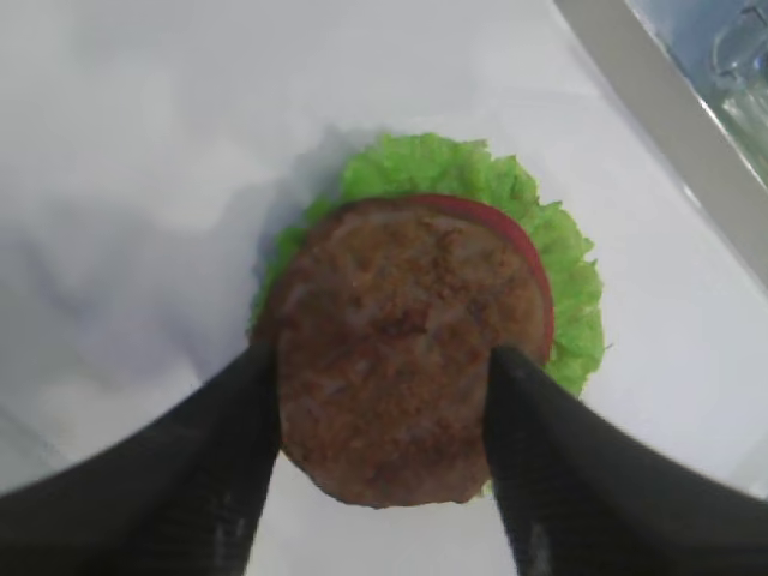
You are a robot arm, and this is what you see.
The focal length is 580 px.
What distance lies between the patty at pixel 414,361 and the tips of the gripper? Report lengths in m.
0.034 m
